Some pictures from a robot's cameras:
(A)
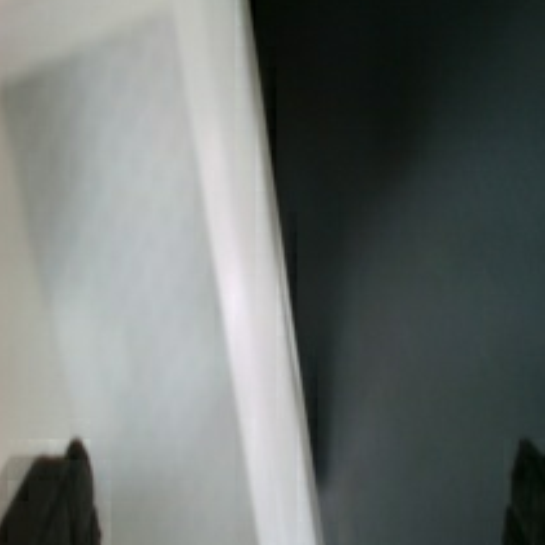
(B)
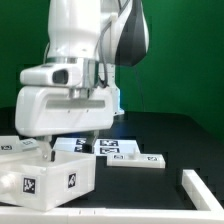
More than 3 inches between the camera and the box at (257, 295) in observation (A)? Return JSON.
{"value": true}
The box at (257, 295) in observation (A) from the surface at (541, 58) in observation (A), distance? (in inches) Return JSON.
{"value_in": 3.5}
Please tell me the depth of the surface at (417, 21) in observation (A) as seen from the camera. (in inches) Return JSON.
{"value_in": 4.3}
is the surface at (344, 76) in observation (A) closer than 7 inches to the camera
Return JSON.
{"value": true}
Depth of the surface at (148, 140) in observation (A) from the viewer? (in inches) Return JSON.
{"value_in": 5.1}
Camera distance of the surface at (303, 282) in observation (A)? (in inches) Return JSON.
{"value_in": 5.2}
